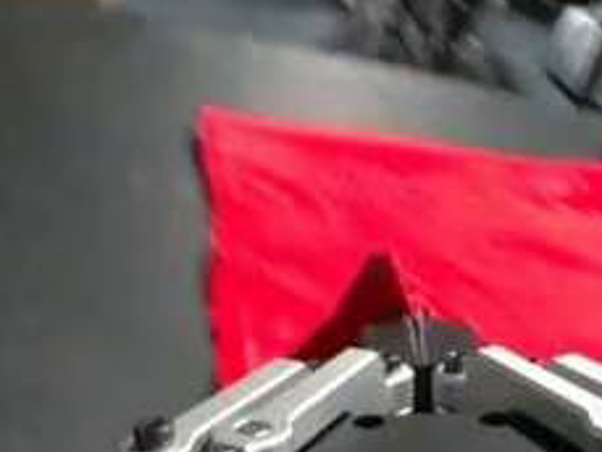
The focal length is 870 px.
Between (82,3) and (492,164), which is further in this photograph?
(82,3)

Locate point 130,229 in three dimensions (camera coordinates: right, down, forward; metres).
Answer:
(-0.080, 0.001, 0.422)

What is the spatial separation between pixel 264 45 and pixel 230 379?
35.5 cm

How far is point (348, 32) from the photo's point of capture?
2.99m

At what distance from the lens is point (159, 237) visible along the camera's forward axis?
16.60 inches

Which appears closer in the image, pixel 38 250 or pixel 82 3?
pixel 38 250

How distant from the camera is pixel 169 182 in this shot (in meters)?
0.46

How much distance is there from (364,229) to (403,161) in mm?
84

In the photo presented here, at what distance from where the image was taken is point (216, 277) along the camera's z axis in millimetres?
403

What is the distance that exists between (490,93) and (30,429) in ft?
1.57

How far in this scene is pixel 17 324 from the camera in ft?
1.15

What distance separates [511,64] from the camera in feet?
10.40

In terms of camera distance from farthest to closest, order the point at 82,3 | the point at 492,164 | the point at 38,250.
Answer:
the point at 82,3 → the point at 492,164 → the point at 38,250

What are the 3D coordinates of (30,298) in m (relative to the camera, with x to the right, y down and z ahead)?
(-0.109, 0.028, 0.367)

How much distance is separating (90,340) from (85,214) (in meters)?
0.09

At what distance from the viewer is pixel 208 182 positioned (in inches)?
18.44

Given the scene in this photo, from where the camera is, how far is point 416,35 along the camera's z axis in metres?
2.75

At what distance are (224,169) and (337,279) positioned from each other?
0.334 ft

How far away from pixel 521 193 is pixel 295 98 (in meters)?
0.17

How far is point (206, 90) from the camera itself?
1.838 feet

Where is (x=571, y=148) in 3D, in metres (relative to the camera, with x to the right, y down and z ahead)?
(0.204, -0.058, 0.632)

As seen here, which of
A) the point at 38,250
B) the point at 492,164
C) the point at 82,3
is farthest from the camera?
the point at 82,3
